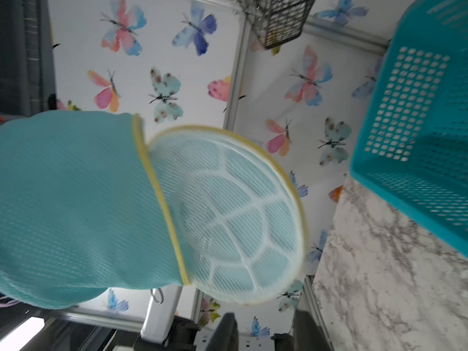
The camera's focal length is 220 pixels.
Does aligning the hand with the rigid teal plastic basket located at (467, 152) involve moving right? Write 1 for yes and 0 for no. 1
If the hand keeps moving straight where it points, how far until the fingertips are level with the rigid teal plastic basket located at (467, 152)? 250 mm
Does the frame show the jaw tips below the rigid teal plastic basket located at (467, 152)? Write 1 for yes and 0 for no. 1
